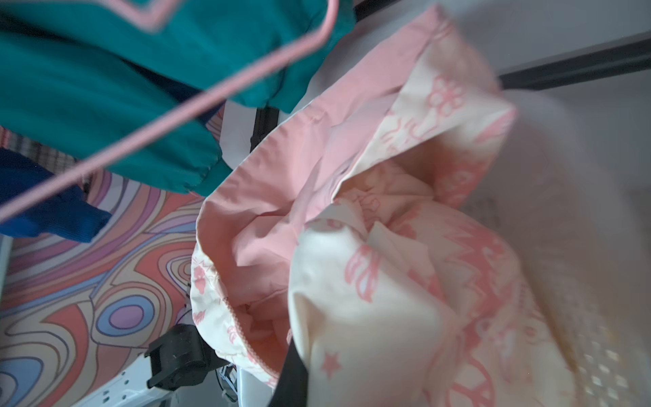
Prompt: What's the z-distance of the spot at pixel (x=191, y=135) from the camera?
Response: The depth is 0.311 m.

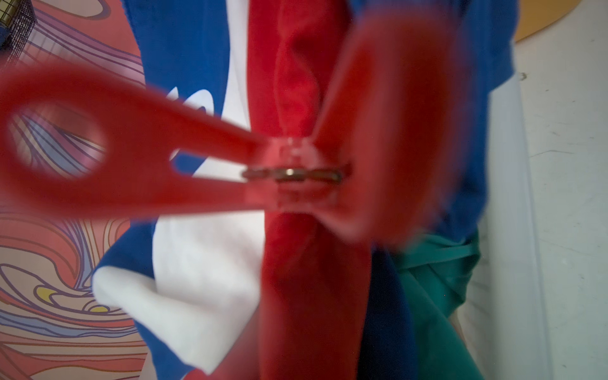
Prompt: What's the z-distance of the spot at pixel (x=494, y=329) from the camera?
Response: The depth is 0.084 m.

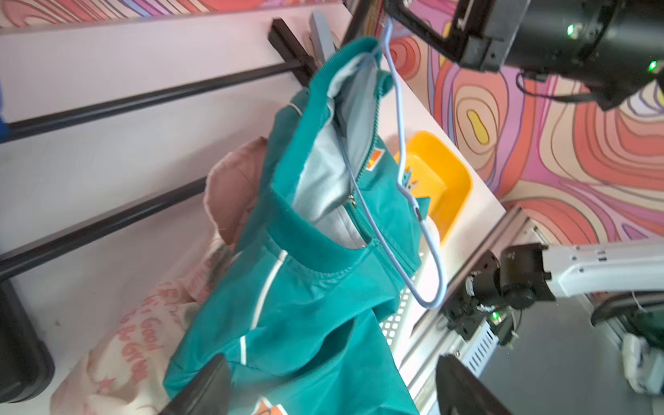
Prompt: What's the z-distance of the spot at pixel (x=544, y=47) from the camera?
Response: The depth is 0.207 m.

